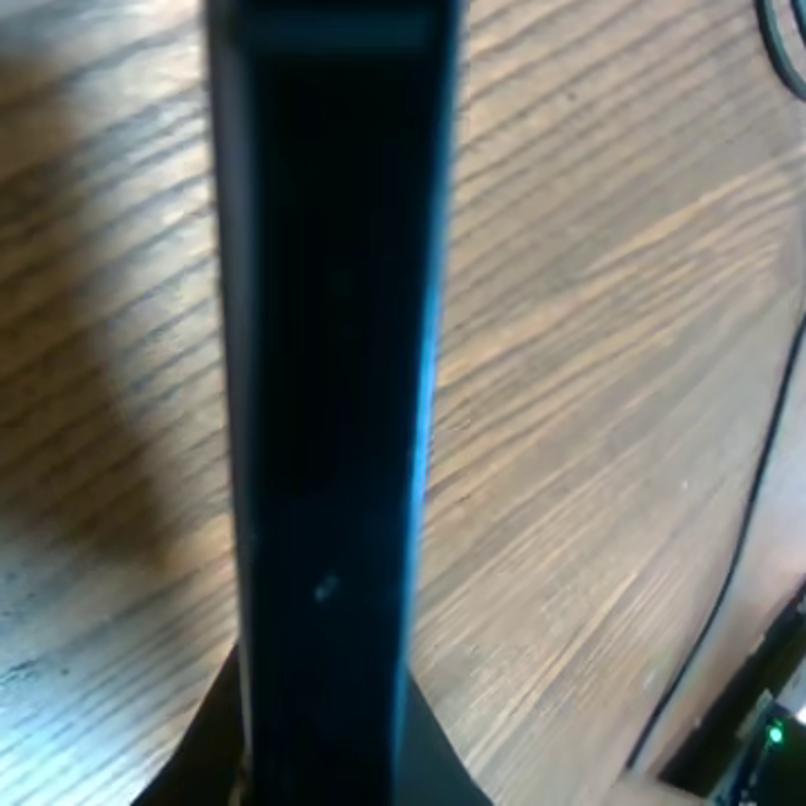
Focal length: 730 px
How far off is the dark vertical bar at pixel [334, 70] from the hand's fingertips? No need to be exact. approx. 8 cm
